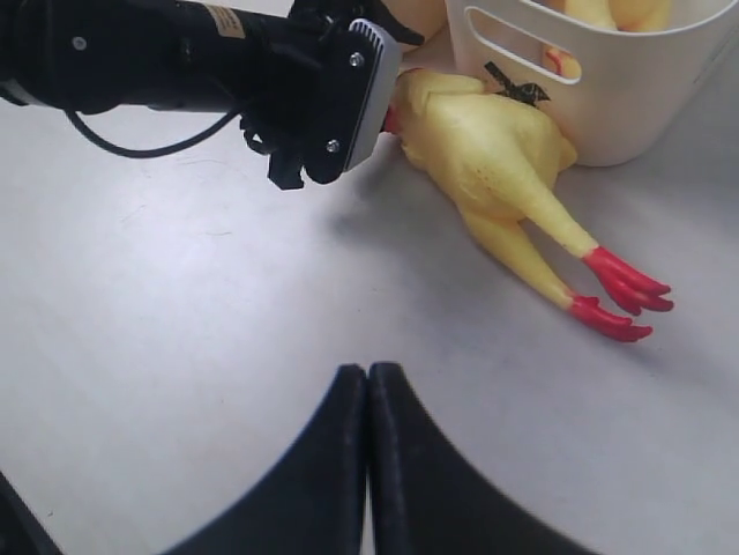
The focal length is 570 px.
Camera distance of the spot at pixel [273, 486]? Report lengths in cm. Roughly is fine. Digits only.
7
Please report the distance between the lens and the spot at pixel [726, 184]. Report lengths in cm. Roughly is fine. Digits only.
39
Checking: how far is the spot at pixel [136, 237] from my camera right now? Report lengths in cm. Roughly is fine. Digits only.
47
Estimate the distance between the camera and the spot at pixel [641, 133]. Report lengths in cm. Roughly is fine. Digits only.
36
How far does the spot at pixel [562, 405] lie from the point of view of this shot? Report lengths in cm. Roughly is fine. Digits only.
35
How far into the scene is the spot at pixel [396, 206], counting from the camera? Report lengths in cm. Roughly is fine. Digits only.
43
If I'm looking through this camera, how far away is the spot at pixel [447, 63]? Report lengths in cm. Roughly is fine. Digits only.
48
